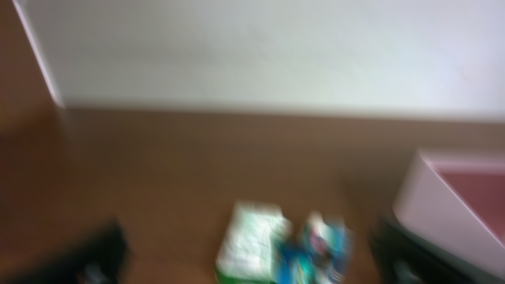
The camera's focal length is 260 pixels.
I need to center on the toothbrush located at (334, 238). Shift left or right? Right for the toothbrush located at (334, 238).
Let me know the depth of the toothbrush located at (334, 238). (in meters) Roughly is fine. 0.28 metres.
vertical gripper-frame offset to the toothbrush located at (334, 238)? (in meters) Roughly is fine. Estimate: 0.15 metres down.
